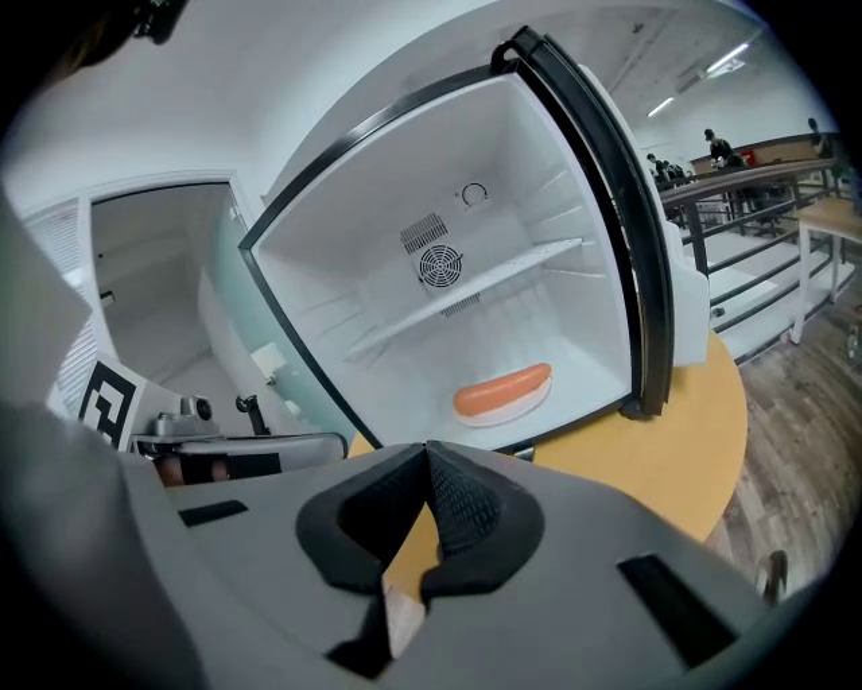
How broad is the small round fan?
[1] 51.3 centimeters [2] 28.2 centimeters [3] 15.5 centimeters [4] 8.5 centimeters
4
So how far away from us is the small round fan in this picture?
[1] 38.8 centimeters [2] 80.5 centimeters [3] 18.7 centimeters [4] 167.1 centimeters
1
